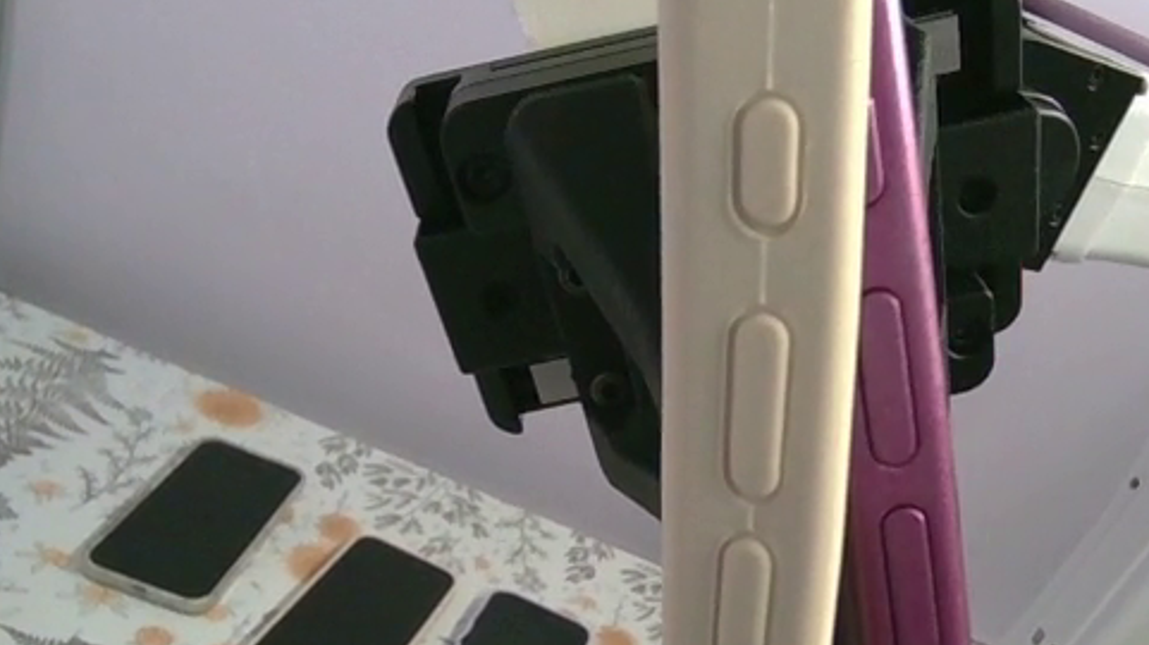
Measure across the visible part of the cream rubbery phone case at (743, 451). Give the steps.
Actual size ≈ 1.0 cm
Endpoints: (665, 451), (846, 451)
Apparent size = 846 − 665 = 181 px
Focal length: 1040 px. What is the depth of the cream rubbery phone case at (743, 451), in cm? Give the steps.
Distance from the camera = focal length × actual size / apparent size = 1040 × 1.0 / 181 = 5.7 cm
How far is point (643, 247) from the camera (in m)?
0.129
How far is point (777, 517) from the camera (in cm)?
6.1
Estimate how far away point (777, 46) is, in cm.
5.4
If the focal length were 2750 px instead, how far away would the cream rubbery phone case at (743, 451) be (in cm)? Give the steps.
Distance from the camera = focal length × actual size / apparent size = 2750 × 1.0 / 181 = 15.2 cm
